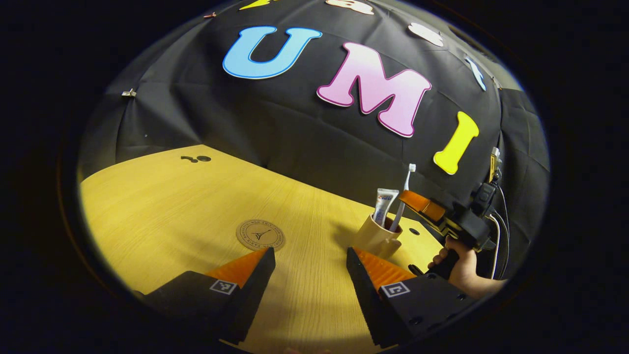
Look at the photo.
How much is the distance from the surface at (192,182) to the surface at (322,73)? ~50.7 cm
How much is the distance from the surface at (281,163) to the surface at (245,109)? ~25.9 cm
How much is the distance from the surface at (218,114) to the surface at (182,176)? ~32.1 cm
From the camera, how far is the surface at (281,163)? The depth is 56.0 cm.
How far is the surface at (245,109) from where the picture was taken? Its depth is about 45.2 cm.
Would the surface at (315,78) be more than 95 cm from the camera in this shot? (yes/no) No
